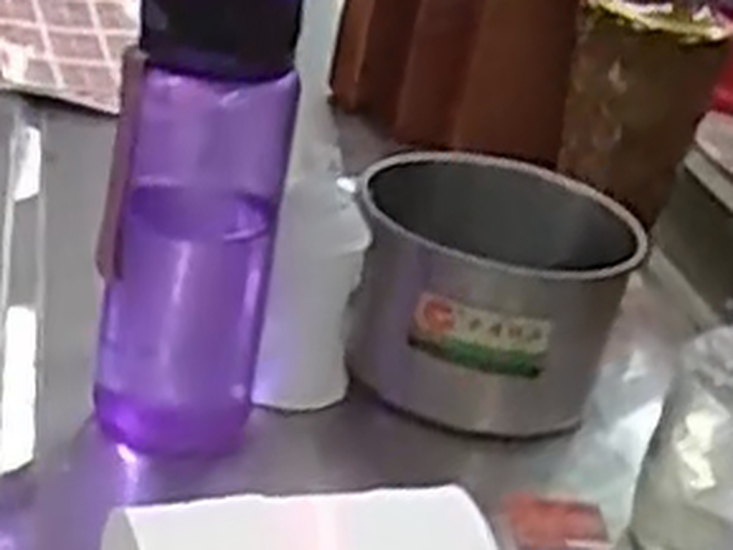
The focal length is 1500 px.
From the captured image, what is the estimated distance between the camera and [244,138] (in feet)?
2.101

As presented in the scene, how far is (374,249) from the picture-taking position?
2.340 feet

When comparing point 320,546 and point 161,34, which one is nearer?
point 320,546

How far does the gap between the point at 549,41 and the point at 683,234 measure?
17.6 centimetres

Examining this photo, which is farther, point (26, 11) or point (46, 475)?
point (26, 11)

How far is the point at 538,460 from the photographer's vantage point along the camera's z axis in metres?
0.739

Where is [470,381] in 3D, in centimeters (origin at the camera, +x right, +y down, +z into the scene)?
(4.8, 5.0, 70.3)

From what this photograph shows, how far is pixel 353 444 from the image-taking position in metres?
0.714

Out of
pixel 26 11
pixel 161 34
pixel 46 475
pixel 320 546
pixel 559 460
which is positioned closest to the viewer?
pixel 320 546

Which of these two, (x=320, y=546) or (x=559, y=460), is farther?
(x=559, y=460)

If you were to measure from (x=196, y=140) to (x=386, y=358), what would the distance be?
5.79 inches

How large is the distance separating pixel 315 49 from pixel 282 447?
52.6 cm

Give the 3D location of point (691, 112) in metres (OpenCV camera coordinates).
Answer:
(0.199, -0.100, 0.920)

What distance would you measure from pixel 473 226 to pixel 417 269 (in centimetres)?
7.9

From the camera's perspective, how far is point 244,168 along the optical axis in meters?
0.666

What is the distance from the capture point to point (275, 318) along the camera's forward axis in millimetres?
707

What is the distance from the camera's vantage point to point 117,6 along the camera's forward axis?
1.127 metres

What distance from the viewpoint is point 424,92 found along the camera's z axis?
108.6 centimetres

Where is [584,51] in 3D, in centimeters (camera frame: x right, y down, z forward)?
(13.3, -13.6, 91.2)

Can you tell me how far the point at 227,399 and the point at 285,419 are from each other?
2.17 inches

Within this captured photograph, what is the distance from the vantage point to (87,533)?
653 millimetres

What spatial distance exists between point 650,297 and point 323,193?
297 mm

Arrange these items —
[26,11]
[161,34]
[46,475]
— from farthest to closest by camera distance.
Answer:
[26,11]
[46,475]
[161,34]
